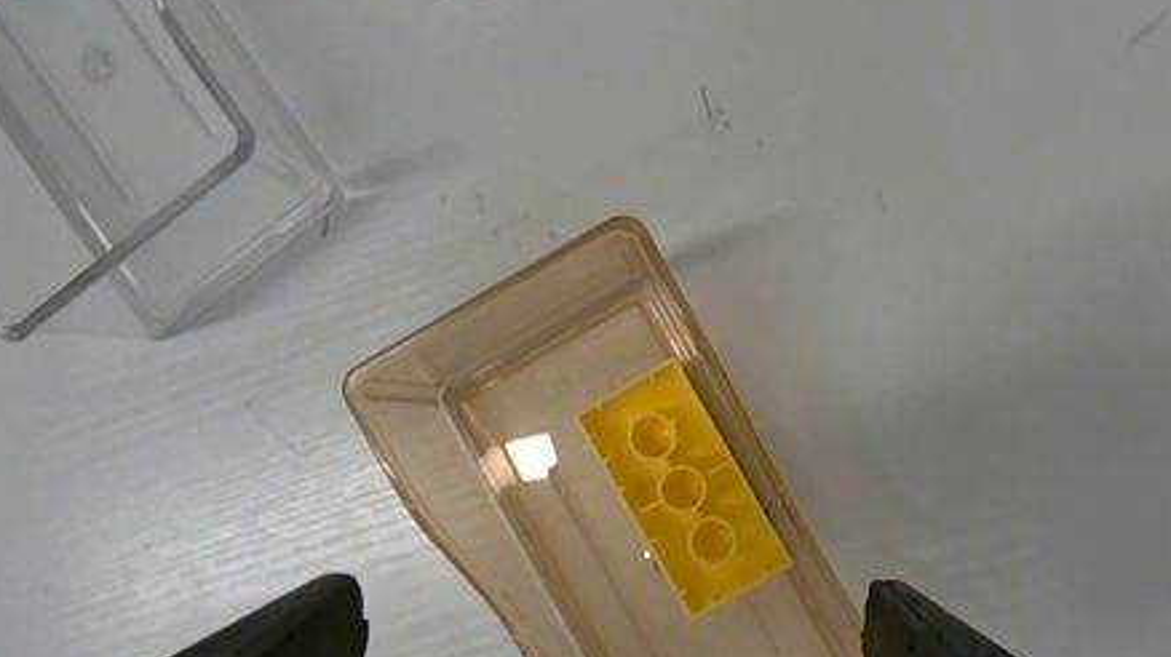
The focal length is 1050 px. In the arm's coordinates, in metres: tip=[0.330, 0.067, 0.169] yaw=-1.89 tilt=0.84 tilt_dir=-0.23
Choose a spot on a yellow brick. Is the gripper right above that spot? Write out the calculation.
Yellow brick: at (685, 490)
Going straight down, the gripper lands at: (682, 524)
Offset right in the picture ≈ 0.001 m
Offset up in the picture ≈ 0.009 m
Picture right, in the arm's axes = (cos(yaw), sin(yaw)) = (cos(-1.89), sin(-1.89)) = (-0.314, -0.949)
Picture up, in the arm's axes = (-sin(yaw), cos(yaw)) = (0.949, -0.314)
Move = offset right * picture right + offset up * picture up = 0.001 * (-0.314, -0.949) + 0.009 * (0.949, -0.314) = (0.008, -0.004) m
New position = tip + move = (0.330, 0.067) + (0.008, -0.004) = (0.338, 0.063) m
Distance to move = sqrt(0.008^2 + (-0.004)^2) = 0.009 m
Lined up (within 0.02 m)? 0.009 < 0.02, so yes
